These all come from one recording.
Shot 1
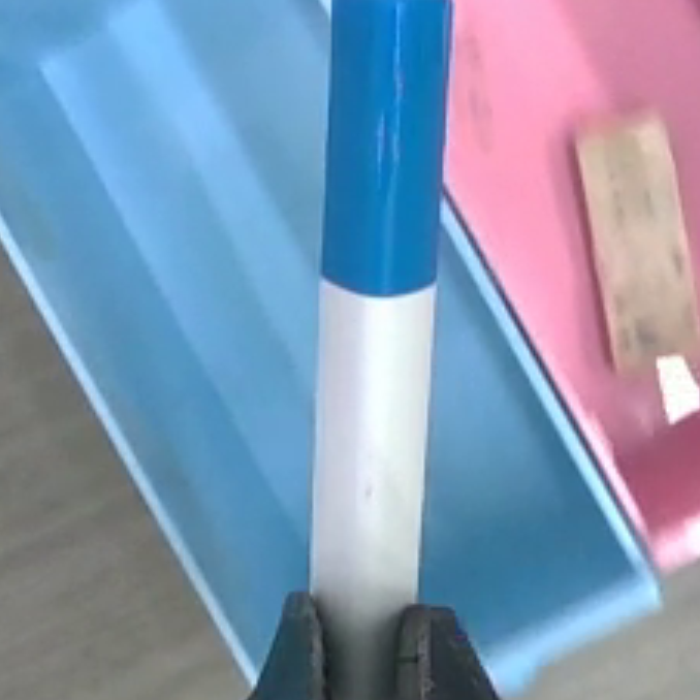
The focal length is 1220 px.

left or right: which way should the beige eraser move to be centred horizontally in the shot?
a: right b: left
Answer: b
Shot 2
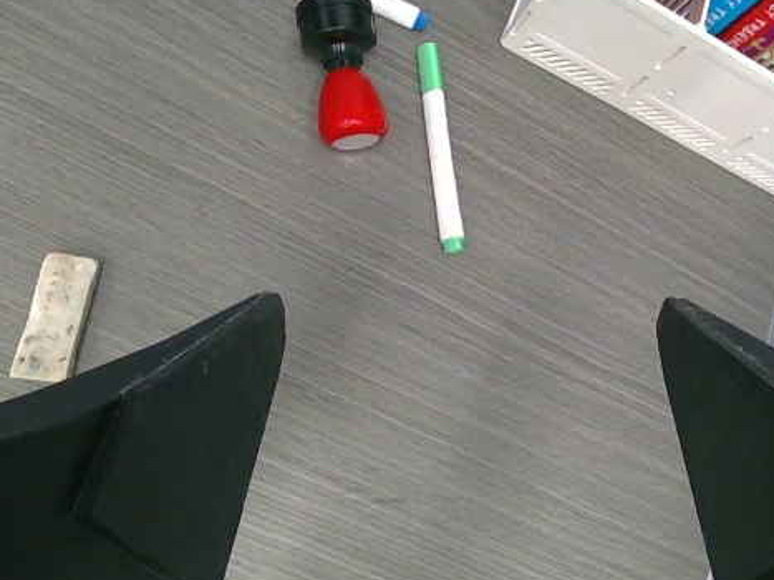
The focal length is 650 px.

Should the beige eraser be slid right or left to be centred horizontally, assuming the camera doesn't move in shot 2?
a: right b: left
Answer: a
